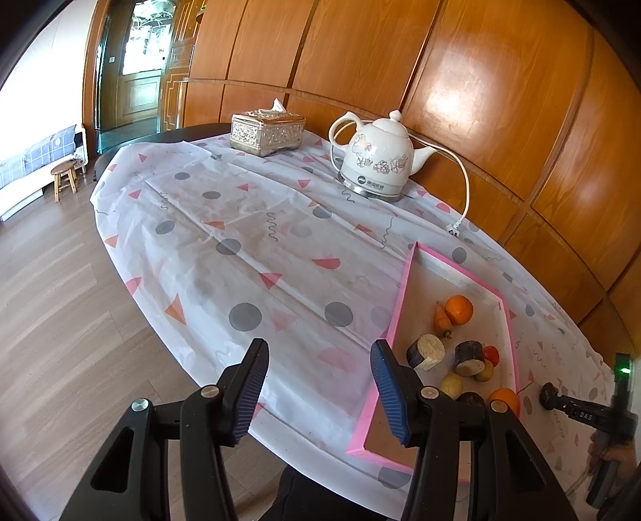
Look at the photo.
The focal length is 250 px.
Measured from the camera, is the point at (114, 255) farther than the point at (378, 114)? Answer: no
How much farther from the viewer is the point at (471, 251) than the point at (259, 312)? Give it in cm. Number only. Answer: 17
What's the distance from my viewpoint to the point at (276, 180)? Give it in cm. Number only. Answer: 45
